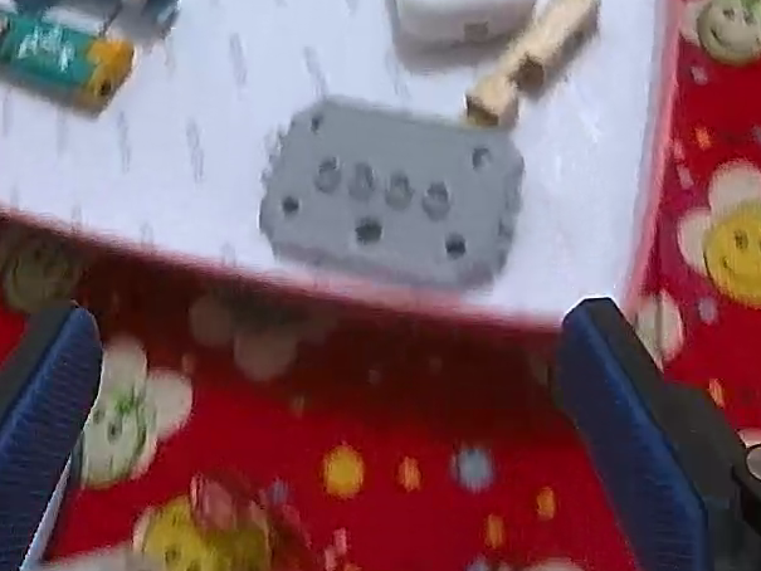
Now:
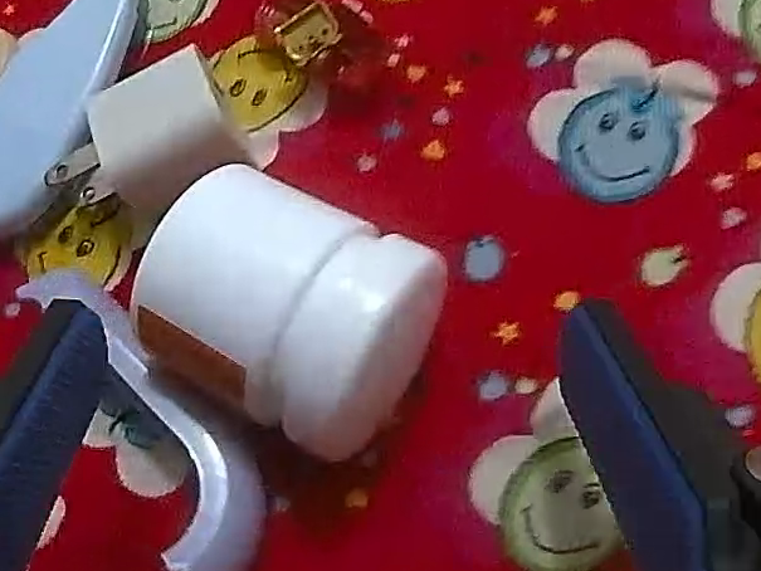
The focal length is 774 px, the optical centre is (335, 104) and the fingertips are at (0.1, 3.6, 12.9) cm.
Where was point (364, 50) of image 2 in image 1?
out of view
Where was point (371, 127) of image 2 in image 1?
out of view
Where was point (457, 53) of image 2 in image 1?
[396, 562]
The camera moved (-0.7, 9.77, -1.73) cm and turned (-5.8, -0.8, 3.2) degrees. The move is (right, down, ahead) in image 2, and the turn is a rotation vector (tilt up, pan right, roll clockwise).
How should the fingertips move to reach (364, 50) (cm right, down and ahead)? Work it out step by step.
Same point in image 1: out of view, so can't triangulate
Depth ≈ 17.1 cm
Right of the camera = (x − centre x) × depth / focal length = (364 − 335) × 17.1 / 774 = 0.6 cm
Down from the camera = (y − centre y) × depth / focal length = (50 − 104) × 17.1 / 774 = -1.2 cm
From the fingertips = (right, down, depth) − fingertips = (0.6, -1.2, 17.1) − (0.1, 3.6, 12.9) = (0.5, -4.8, 4.2) cm
If I closed now, would that point be between the fingertips? no
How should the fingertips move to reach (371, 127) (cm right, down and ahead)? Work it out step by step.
Same point in image 1: out of view, so can't triangulate
Depth ≈ 17.3 cm
Right of the camera = (x − centre x) × depth / focal length = (371 − 335) × 17.3 / 774 = 0.8 cm
Down from the camera = (y − centre y) × depth / focal length = (127 − 104) × 17.3 / 774 = 0.5 cm
From the fingertips = (right, down, depth) − fingertips = (0.8, 0.5, 17.3) − (0.1, 3.6, 12.9) = (0.7, -3.1, 4.4) cm
If I closed now, would that point be between the fingertips? no
